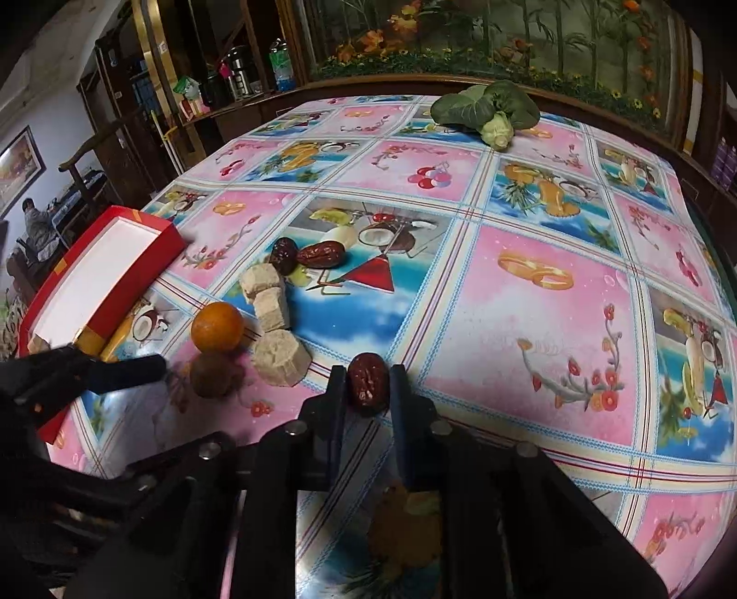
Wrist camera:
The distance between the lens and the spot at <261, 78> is 1.110m.
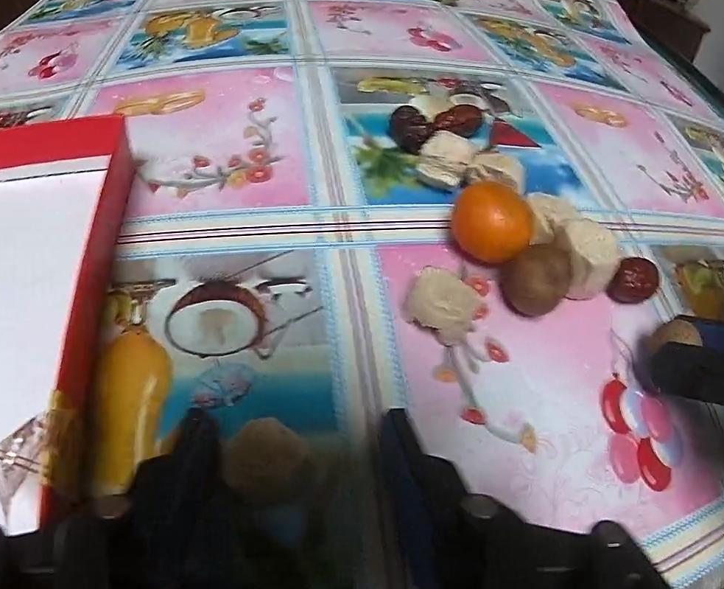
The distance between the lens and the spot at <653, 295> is 0.165m.
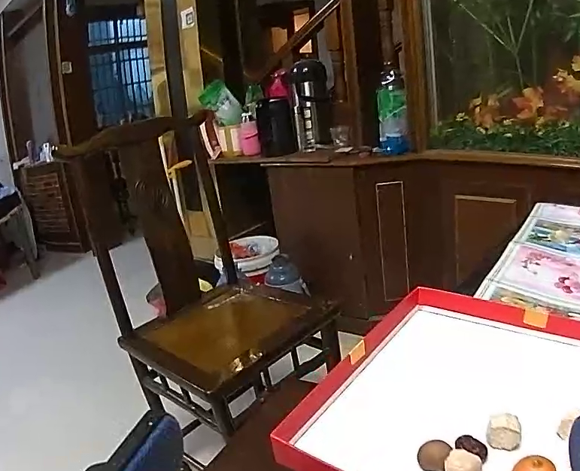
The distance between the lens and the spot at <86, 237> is 3.613m.
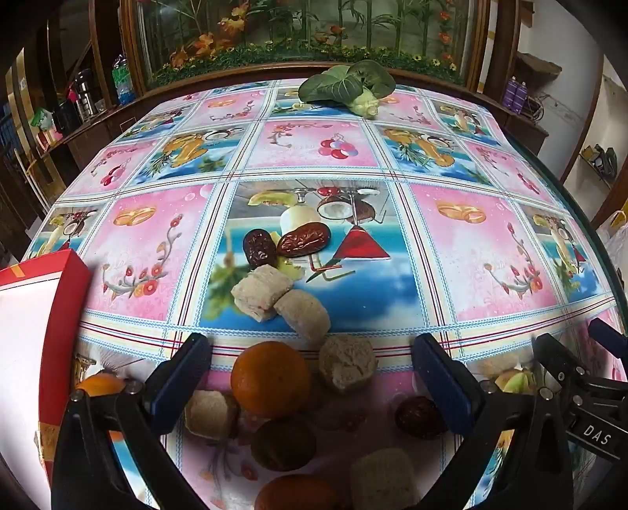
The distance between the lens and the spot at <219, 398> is 0.087m.
